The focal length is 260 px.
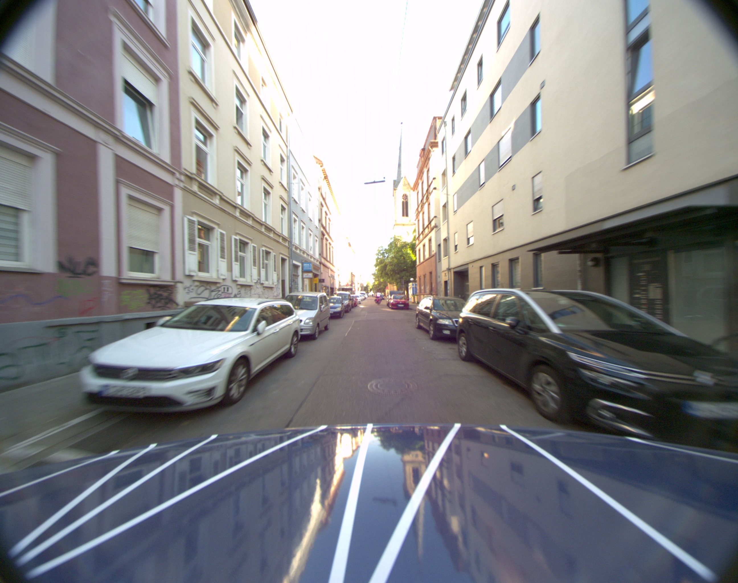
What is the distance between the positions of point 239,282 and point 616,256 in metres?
12.9

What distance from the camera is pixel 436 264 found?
24540 millimetres

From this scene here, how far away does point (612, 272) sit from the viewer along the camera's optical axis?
22.3 ft

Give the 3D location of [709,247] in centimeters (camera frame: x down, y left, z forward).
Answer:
(-86, -617, 471)

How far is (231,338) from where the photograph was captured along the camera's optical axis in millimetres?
4350

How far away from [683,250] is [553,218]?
4.00m

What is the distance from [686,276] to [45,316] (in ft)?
39.5

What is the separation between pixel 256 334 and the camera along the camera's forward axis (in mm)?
4427

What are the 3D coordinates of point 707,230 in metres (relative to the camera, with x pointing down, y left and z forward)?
(-1.11, -5.84, 4.49)

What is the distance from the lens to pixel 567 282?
8.12 metres

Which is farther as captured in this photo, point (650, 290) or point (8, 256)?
point (650, 290)

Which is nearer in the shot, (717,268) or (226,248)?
(717,268)

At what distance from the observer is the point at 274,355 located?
5.23 meters

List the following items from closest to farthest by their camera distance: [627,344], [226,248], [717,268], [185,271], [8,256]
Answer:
1. [627,344]
2. [8,256]
3. [717,268]
4. [185,271]
5. [226,248]

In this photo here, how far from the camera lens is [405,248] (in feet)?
152

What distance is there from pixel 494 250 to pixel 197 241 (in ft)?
42.1

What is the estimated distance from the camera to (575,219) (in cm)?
780

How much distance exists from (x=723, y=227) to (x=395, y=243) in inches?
1733

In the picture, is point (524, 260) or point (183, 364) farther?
point (524, 260)

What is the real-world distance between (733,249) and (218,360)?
850 centimetres

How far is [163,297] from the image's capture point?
23.3 feet

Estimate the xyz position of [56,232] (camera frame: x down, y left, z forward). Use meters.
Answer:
(-1.11, 5.66, 4.67)

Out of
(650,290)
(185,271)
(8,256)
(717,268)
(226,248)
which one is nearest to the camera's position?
(8,256)
